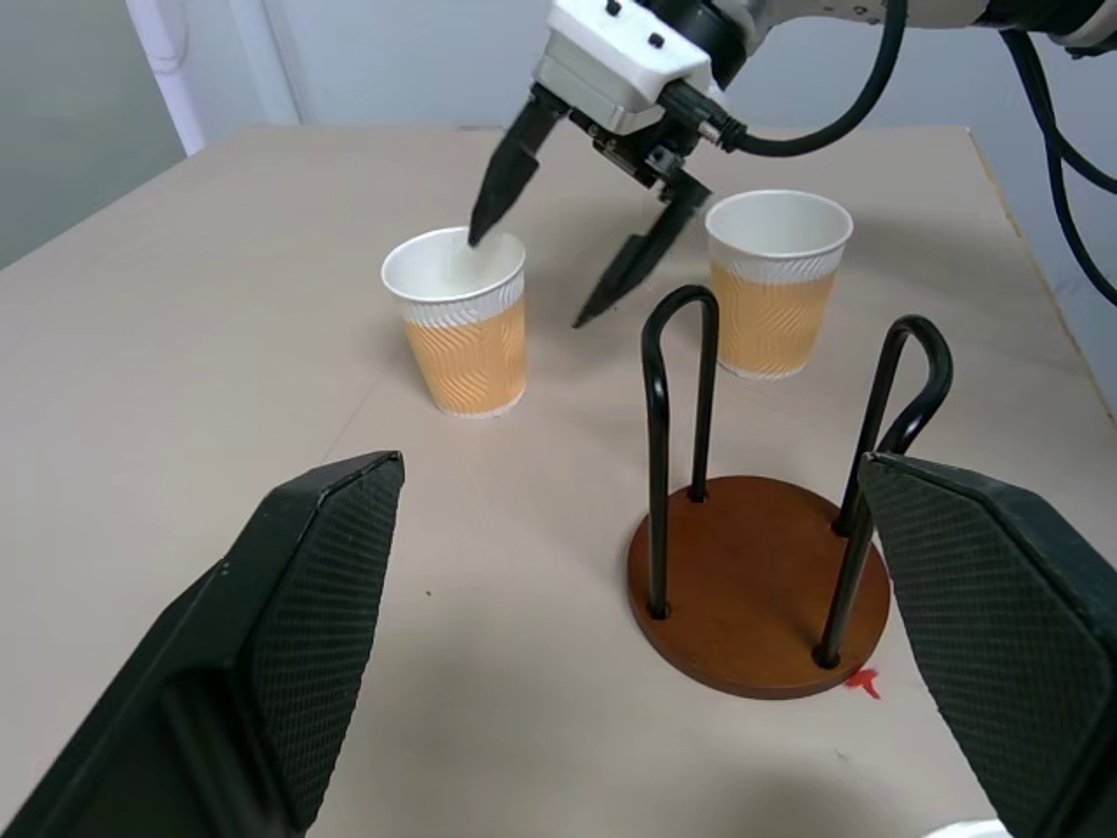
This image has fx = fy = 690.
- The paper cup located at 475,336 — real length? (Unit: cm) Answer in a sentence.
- At full length, the paper cup located at 475,336 measures close to 10.4 cm.
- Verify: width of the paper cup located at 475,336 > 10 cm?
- nope
